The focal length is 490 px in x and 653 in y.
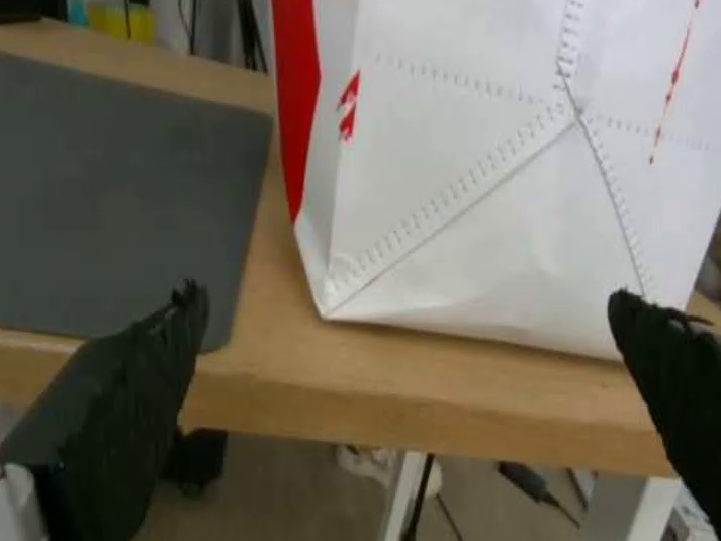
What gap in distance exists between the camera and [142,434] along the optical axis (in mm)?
94

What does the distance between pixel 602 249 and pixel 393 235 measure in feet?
0.34

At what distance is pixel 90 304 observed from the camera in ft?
0.70

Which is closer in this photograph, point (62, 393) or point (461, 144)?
point (62, 393)

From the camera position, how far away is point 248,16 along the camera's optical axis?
251.4 centimetres

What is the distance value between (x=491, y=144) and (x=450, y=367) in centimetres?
8.0

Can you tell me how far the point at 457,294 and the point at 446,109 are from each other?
6.5cm

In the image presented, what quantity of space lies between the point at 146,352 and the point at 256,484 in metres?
1.18

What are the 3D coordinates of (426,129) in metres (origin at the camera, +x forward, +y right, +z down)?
(0.223, 0.029, -0.047)

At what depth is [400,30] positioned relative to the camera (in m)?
0.22

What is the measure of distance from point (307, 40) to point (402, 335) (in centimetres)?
11.6

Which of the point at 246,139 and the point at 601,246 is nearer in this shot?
the point at 601,246

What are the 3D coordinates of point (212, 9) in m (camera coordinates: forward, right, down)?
(2.335, -0.687, -0.906)

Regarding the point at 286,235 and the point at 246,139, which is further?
the point at 246,139

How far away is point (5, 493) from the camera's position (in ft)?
0.22

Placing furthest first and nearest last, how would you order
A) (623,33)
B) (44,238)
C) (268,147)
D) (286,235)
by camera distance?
(268,147)
(286,235)
(44,238)
(623,33)

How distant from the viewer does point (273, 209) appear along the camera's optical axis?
348 mm

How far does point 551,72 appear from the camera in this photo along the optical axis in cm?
21.7

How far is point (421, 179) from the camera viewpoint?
227 mm

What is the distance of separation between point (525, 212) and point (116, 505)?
19.5 centimetres

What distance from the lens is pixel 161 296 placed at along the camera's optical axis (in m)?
0.23

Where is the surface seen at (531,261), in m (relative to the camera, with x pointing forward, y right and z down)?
(0.235, 0.082, -0.003)

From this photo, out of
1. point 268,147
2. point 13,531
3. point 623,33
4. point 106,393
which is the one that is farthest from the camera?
point 268,147
